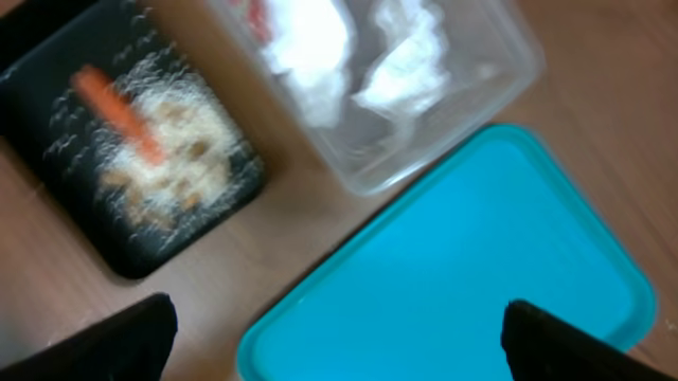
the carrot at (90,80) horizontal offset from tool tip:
left 25 centimetres
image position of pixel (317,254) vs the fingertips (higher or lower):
higher
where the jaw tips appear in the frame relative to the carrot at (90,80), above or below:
below
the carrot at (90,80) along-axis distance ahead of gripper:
28 centimetres
